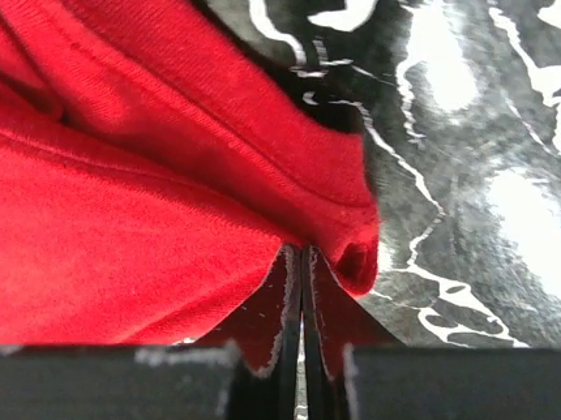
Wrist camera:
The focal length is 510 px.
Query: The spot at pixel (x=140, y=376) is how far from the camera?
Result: 3.4 cm
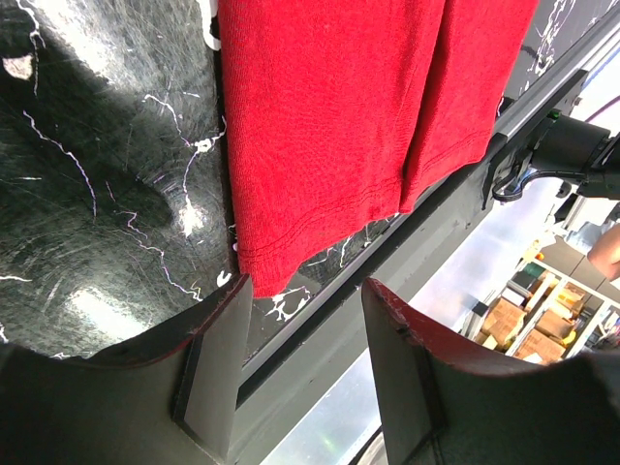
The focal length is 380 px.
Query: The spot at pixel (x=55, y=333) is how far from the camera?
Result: 13.6 cm
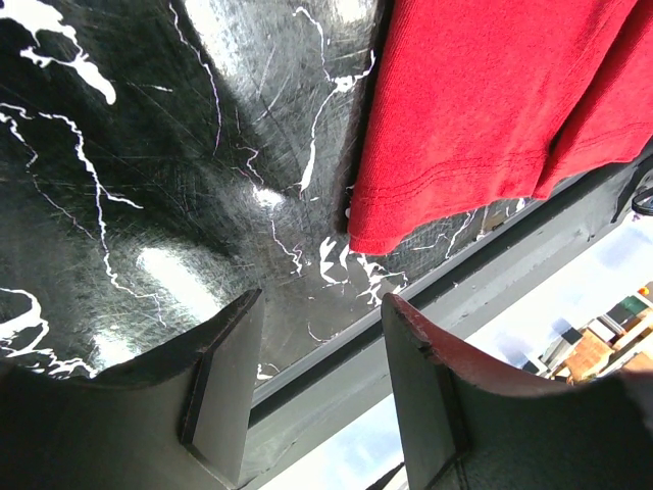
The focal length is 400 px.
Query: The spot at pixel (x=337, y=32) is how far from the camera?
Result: 11.2 cm
